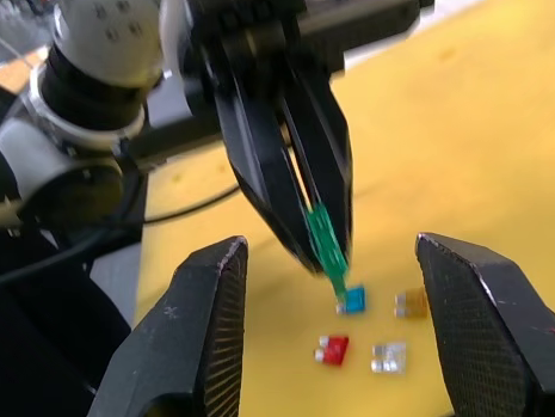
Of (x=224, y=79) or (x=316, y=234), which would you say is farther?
(x=224, y=79)

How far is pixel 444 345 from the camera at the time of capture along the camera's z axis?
89mm

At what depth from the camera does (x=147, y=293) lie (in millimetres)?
382

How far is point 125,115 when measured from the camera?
0.271m

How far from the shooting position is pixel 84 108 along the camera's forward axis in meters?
0.256

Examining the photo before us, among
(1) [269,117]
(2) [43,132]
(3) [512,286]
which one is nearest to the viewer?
(3) [512,286]

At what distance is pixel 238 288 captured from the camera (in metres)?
0.090

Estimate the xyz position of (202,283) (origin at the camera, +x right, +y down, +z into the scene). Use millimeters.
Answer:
(-12, 12, 74)

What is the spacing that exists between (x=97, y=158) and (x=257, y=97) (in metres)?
0.188

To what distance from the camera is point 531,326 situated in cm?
6.2

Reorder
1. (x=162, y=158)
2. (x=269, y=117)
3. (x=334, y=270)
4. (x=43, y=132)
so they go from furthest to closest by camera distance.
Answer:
(x=43, y=132) > (x=162, y=158) > (x=269, y=117) > (x=334, y=270)

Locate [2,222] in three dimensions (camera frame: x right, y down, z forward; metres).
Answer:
(-0.163, 0.009, 0.281)

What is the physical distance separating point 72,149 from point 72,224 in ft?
0.182

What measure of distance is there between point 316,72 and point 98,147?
18.4 cm

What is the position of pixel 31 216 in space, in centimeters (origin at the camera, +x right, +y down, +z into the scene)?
(-15.0, 0.5, 28.8)

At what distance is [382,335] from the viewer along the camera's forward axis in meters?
0.266

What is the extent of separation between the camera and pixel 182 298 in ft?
0.235

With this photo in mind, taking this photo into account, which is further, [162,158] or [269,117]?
[162,158]

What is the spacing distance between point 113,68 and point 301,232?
0.573 feet

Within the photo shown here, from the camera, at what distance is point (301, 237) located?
0.350 ft

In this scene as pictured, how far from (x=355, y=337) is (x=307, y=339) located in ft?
0.101

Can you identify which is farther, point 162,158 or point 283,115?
point 162,158

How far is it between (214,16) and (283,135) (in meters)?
0.044
